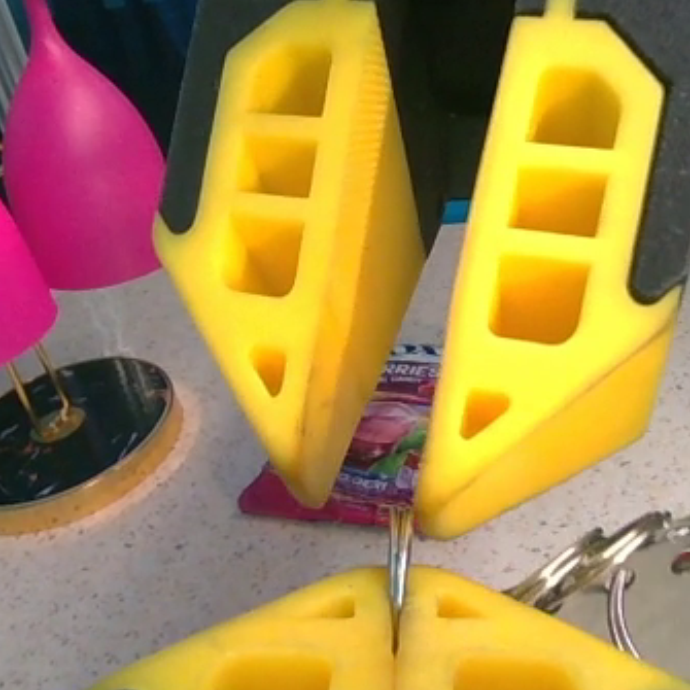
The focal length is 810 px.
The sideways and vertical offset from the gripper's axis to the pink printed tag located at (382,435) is 8mm to the left and 182mm down.
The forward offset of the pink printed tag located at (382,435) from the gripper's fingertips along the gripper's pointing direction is 294mm.
